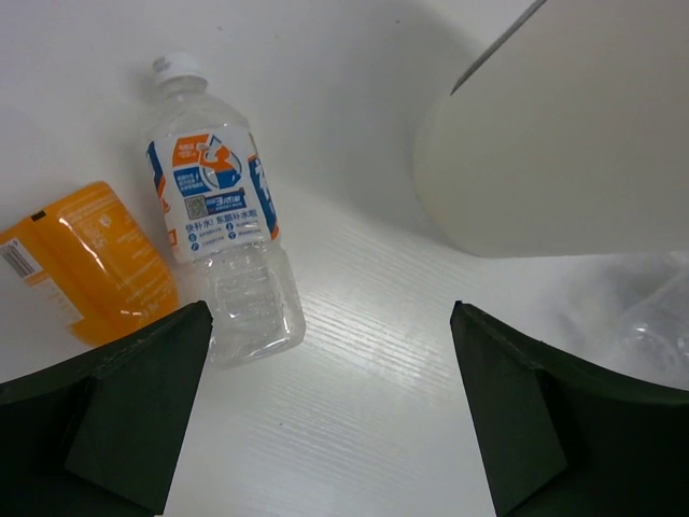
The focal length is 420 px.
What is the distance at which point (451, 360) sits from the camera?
34.7 centimetres

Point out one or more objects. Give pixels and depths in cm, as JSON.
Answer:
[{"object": "orange bottle", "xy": [90, 263], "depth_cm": 21.2}, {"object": "bin wall", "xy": [571, 141], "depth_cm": 19.8}]

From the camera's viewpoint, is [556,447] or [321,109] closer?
[556,447]

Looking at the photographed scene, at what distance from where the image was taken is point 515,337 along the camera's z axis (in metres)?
0.107

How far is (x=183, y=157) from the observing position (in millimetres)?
235

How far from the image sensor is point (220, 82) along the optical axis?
30.7 cm

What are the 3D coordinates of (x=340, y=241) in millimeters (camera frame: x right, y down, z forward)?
(-6, -13, 325)

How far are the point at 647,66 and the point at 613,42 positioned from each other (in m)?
0.019

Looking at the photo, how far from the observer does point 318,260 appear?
0.318m

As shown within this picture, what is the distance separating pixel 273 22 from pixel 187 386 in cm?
29.6

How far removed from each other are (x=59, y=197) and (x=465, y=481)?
365mm

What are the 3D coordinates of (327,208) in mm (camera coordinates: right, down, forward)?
(-16, -39, 324)

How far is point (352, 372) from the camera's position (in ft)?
1.046

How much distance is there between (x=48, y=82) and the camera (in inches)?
10.71

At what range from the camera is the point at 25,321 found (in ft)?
0.838

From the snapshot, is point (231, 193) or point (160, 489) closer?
point (160, 489)

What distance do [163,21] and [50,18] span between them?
0.227 feet

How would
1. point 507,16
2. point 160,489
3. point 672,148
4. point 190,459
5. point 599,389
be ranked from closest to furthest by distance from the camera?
1. point 599,389
2. point 160,489
3. point 672,148
4. point 190,459
5. point 507,16
